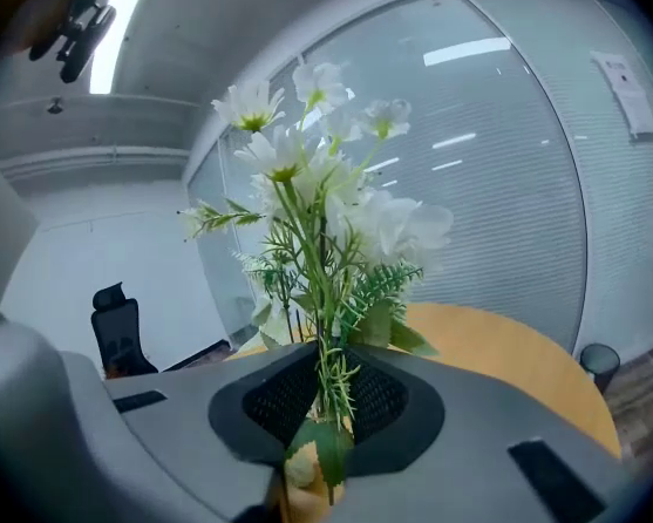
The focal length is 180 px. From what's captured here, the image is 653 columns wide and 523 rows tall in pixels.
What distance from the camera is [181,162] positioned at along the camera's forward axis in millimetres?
1882

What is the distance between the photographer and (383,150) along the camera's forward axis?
0.70 m

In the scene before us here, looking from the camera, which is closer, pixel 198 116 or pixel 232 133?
pixel 232 133

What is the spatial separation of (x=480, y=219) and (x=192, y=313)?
9.724ft

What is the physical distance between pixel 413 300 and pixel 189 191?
285.5cm

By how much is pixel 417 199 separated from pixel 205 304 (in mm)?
2676

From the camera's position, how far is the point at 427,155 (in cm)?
61.2

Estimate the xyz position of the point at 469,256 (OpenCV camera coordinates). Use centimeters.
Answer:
(59.3, -1.9, 61.2)

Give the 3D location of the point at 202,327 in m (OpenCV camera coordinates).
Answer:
(-1.719, 0.922, 2.093)

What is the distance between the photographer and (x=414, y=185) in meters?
0.67

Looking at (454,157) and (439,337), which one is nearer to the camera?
(439,337)

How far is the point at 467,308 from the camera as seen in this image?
1.566ft

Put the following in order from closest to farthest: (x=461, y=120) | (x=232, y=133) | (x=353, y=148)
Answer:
(x=461, y=120)
(x=353, y=148)
(x=232, y=133)

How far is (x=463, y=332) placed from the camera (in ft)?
1.26

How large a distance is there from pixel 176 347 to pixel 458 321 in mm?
2946

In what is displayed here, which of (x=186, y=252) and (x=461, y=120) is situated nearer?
(x=461, y=120)

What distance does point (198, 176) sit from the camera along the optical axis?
1.76 meters

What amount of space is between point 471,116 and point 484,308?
821 millimetres

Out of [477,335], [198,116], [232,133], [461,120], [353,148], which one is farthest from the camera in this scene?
[198,116]

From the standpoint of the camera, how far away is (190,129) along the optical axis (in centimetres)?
173.9

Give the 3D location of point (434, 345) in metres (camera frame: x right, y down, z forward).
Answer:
(0.276, 0.218, 0.389)

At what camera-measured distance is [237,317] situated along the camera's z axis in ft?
6.28

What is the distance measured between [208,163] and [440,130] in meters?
2.11
